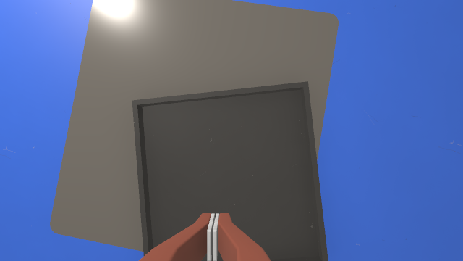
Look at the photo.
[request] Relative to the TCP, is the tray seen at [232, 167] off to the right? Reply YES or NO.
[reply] YES
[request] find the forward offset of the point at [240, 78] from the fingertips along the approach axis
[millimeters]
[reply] around 117 millimeters
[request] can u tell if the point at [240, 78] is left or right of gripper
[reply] right
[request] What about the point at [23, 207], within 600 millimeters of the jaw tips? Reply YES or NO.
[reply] YES
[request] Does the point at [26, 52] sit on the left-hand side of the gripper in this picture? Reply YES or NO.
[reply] YES
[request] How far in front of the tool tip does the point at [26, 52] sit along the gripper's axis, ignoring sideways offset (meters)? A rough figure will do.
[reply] around 0.13 meters
